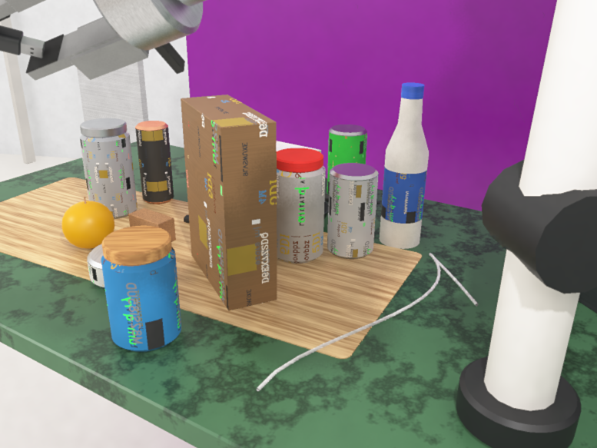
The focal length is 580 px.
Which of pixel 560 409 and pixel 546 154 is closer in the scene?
pixel 546 154

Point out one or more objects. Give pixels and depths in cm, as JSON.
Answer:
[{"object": "jar", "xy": [141, 287], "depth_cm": 57.7}, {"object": "can", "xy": [352, 210], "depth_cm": 77.9}, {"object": "box", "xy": [232, 197], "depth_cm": 63.2}, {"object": "bottle", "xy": [405, 174], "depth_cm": 80.2}]

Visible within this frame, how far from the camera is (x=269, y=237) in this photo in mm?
672

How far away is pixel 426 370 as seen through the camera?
59.0 centimetres

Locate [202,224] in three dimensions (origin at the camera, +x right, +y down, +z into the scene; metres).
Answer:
(-0.121, 0.001, 0.732)

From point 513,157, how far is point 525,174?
71.7cm

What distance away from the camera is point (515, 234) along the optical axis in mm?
432

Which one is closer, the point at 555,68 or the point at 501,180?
the point at 555,68

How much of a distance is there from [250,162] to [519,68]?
2.135ft

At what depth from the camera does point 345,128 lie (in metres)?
0.997

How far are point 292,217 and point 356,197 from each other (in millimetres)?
90

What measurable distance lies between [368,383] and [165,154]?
1.840 ft

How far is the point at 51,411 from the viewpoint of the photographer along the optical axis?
1718 millimetres

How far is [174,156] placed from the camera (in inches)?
49.27

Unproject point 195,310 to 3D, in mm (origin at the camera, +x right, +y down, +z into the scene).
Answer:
(-122, 102, 686)

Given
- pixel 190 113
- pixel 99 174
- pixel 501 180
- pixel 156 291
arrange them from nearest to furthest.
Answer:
pixel 501 180
pixel 156 291
pixel 190 113
pixel 99 174

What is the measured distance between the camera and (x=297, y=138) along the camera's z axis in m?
1.355

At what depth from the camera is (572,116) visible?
1.287ft
